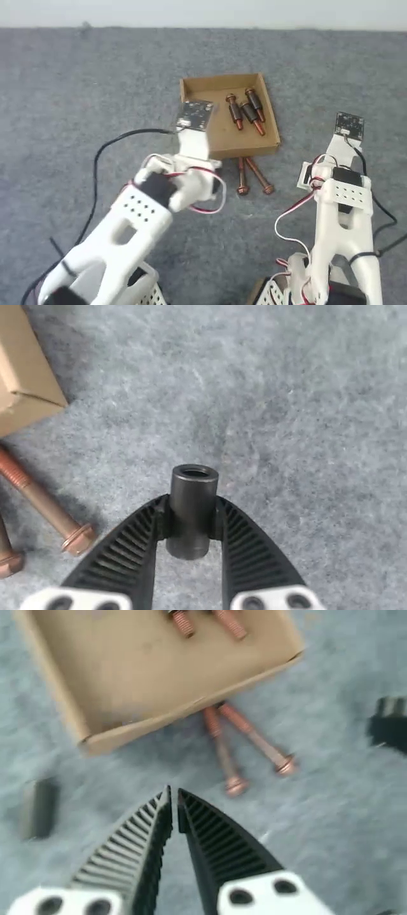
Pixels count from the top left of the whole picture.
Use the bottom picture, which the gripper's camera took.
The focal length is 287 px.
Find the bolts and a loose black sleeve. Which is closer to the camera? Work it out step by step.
Bolts: pixel (222, 757), depth ~ 20.4 cm
Loose black sleeve: pixel (39, 808), depth ~ 16.8 cm
Depths: 16.8 < 20.4
Closer: loose black sleeve
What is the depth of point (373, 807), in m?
0.230
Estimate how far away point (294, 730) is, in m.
0.220
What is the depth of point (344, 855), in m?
0.223
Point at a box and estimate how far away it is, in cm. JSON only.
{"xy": [140, 674], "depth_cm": 19.8}
